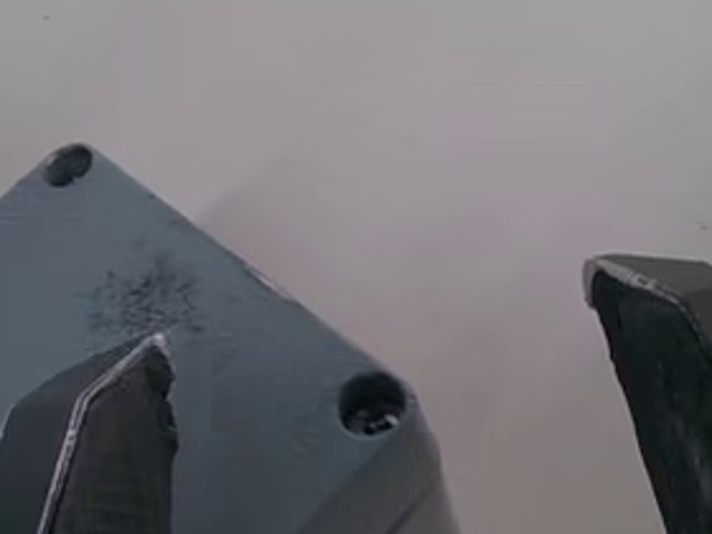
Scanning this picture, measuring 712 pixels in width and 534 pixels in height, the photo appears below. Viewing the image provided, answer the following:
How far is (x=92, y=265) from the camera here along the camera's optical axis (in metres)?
0.134

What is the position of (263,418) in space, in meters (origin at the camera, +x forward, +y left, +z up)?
(0.112, 0.011, -0.017)

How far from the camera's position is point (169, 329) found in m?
0.123

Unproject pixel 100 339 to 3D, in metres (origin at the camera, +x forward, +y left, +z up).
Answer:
(0.124, 0.032, -0.009)

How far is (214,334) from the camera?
120mm

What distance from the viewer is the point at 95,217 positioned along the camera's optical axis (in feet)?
0.453

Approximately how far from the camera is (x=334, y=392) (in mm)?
112

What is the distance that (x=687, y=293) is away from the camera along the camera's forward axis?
8.1 cm

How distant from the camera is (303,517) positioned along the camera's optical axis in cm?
10.3

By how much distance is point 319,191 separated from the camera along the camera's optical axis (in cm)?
20.8

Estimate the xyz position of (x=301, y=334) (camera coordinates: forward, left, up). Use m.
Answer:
(0.118, 0.007, -0.008)

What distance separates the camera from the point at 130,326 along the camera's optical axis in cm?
12.4

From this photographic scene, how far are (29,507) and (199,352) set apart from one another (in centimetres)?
5.1
